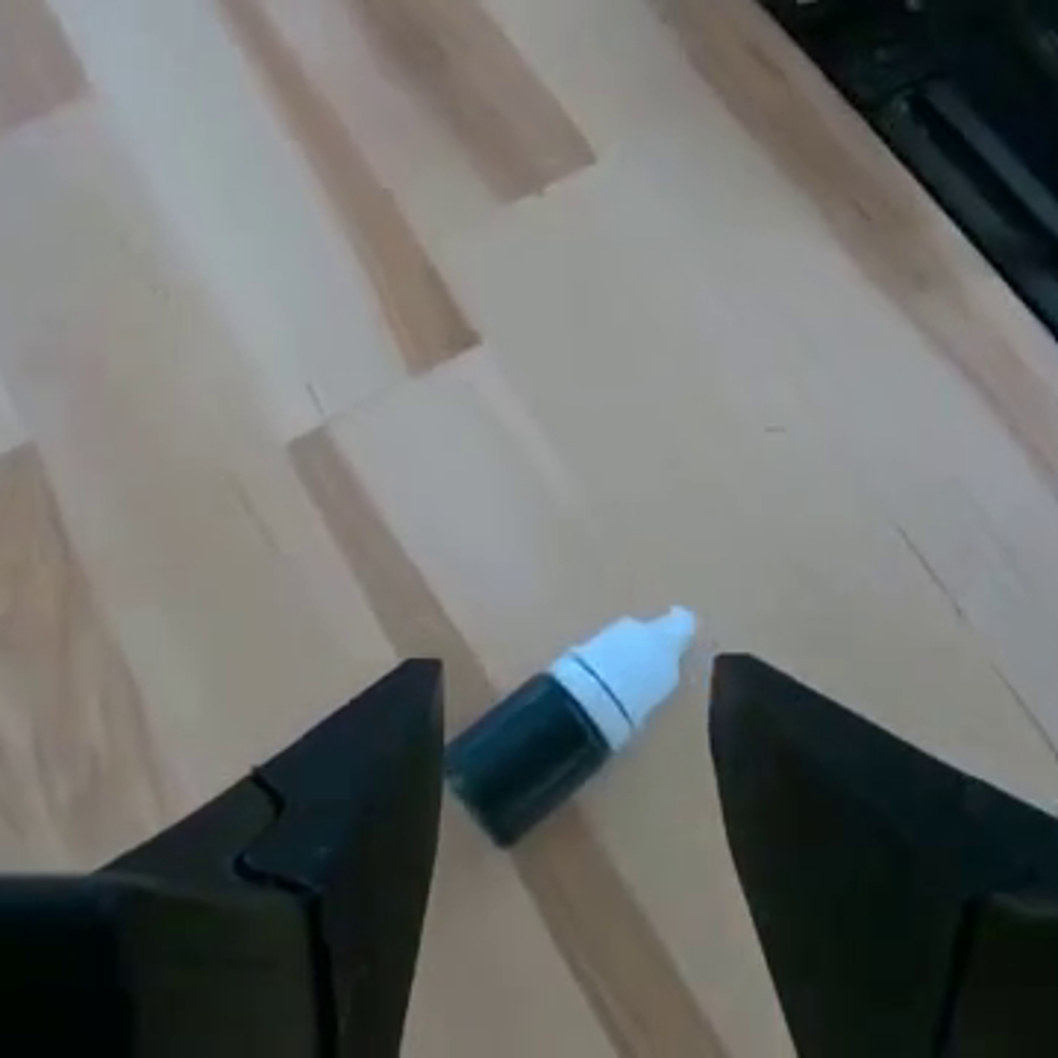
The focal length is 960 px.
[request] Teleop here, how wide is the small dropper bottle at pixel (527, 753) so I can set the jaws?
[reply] 1.6 cm.
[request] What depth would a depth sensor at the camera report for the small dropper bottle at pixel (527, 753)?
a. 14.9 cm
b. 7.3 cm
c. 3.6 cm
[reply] a.
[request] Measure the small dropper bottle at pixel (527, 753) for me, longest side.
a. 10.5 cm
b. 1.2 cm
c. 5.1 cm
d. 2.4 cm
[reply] c.
